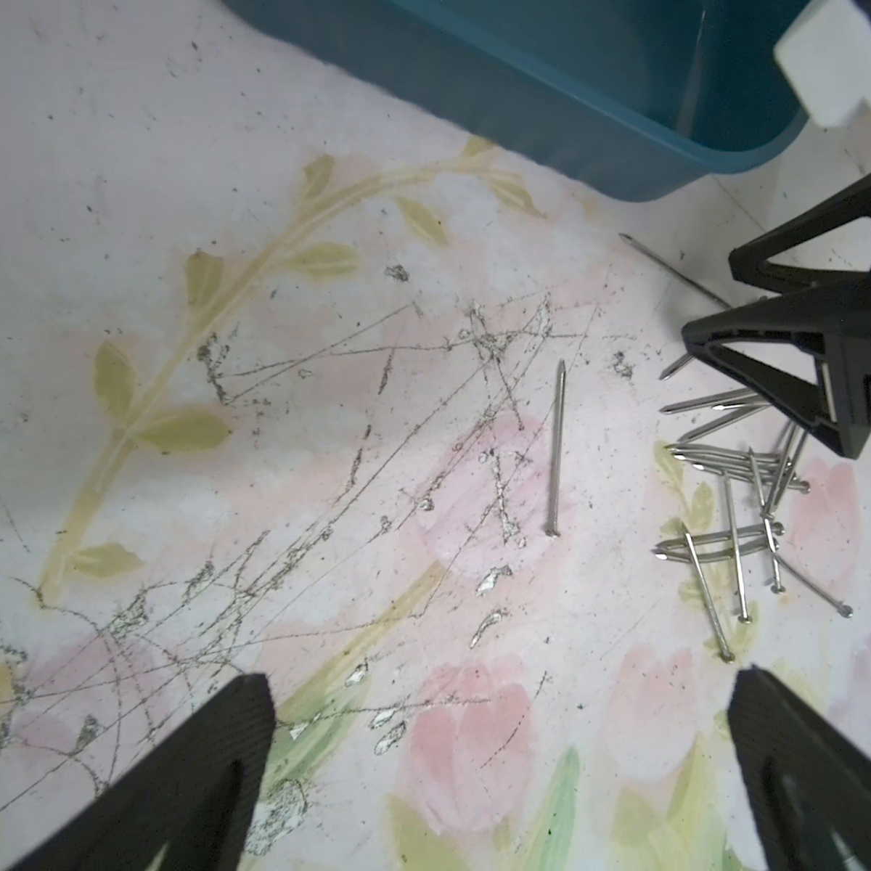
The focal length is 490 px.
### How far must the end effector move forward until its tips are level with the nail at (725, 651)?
About 113 mm.

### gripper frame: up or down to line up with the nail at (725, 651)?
Move down.

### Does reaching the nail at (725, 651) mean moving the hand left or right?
It's right for the nail at (725, 651).

